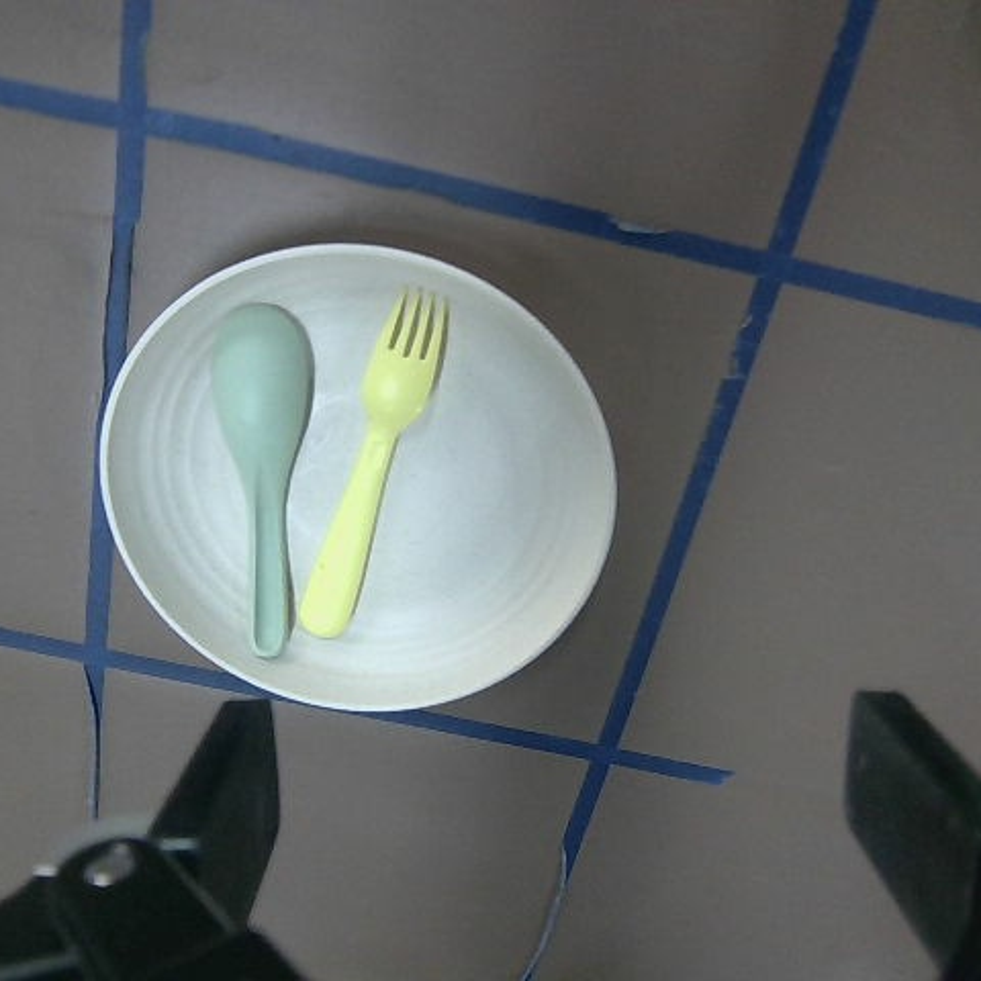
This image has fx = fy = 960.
- Let's figure out how wide the plate at 499,499 is.
- around 7.8 in
- For this image, determine the depth of the plate at 499,499.
- around 15.9 in
- How much is the distance from the fork at 407,348 to the plate at 499,499?
- around 3.1 in
